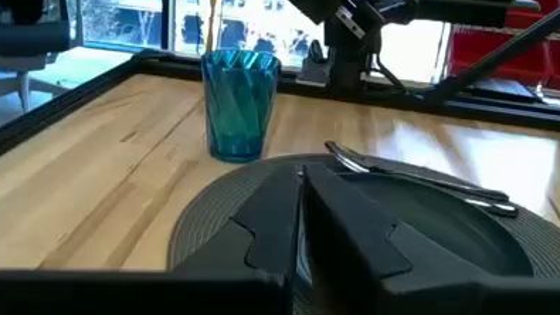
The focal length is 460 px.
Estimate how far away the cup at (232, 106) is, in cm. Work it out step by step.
Actual size ≈ 7.0 cm
Opposite edges: (206, 106), (271, 106)
Size in pixels = 271 − 206 = 65 px
Depth = focal length × actual size ÷ size in pixels = 460 × 7.0 ÷ 65 = 49.5 cm
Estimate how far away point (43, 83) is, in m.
2.530
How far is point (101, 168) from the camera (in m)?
0.463
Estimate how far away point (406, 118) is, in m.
0.666
